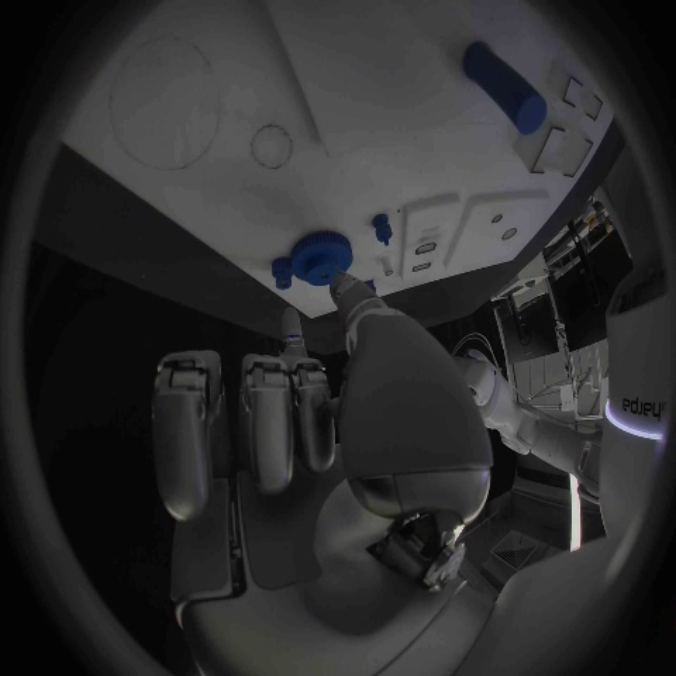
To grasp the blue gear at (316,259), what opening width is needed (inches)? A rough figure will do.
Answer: approximately 2 inches
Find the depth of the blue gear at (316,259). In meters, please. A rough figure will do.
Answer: approximately 0.17 meters
